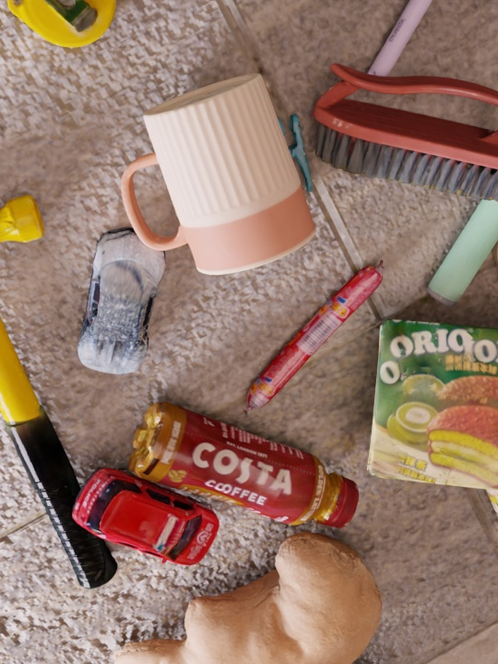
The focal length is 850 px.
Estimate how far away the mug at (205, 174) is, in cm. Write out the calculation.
Edge pixels: (177, 96), (243, 270)
Physical span ≈ 12.0 cm
Span in pixels = √((243 − 177)² + (270 − 96)²) = 186 px
Distance = focal length × physical span ÷ span in pixels = 850 × 12.0 ÷ 186 = 54.8 cm
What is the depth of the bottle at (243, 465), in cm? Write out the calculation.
Edge pixels: (135, 434), (356, 507)
Physical span ≈ 17.7 cm
Span in pixels = √((356 − 135)² + (507 − 434)²) = 233 px
Distance = focal length × physical span ÷ span in pixels = 850 × 17.7 ÷ 233 = 64.6 cm
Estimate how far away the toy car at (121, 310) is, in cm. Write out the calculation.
Edge pixels: (132, 229), (102, 372)
Physical span ≈ 10.1 cm
Span in pixels = √((132 − 102)² + (372 − 229)²) = 146 px
Distance = focal length × physical span ÷ span in pixels = 850 × 10.1 ÷ 146 = 58.8 cm
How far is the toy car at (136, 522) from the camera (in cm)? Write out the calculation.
Edge pixels: (79, 493), (211, 546)
Physical span ≈ 10.6 cm
Span in pixels = √((211 − 79)² + (546 − 493)²) = 142 px
Distance = focal length × physical span ÷ span in pixels = 850 × 10.6 ÷ 142 = 63.5 cm
